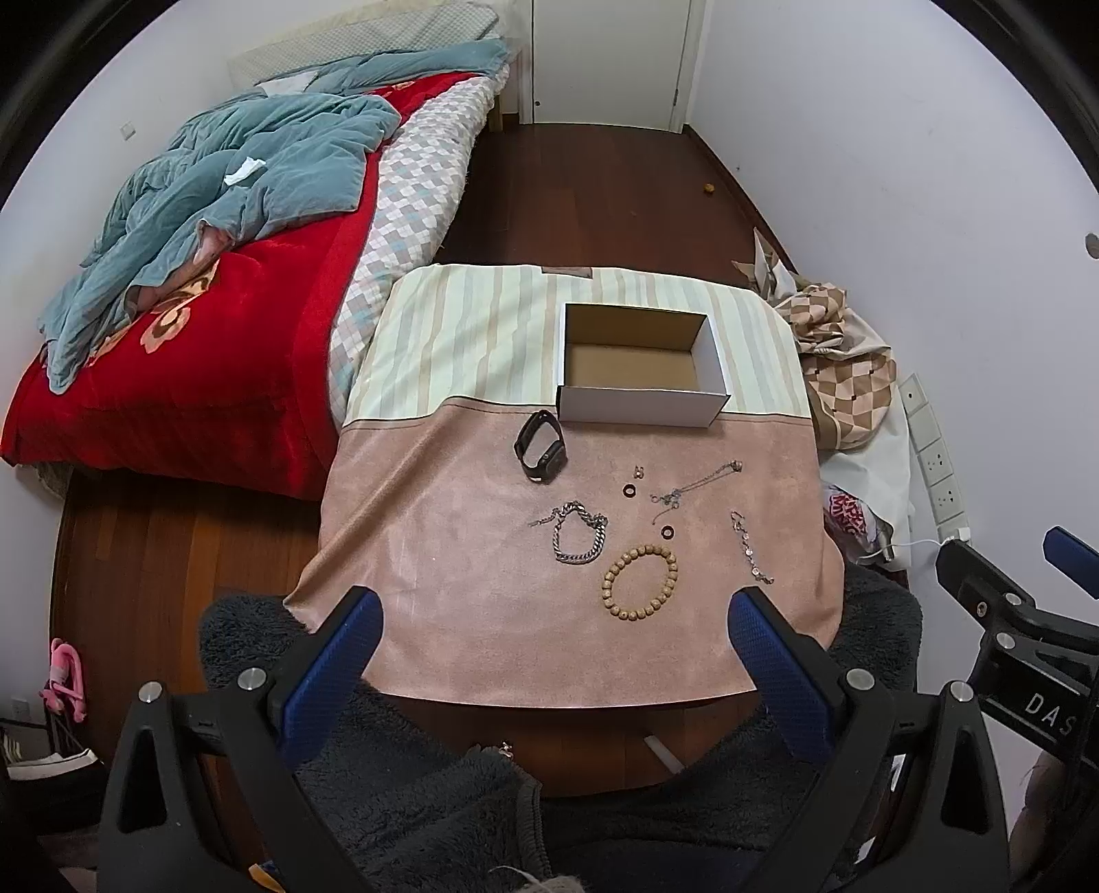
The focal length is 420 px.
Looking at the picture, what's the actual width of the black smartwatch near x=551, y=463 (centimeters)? 5.5
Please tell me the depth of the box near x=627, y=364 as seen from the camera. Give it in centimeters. 50.4
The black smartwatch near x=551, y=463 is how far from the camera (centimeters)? 42.7
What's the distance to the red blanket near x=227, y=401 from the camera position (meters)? 0.478
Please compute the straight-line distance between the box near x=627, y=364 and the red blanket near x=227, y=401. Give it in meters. 0.573
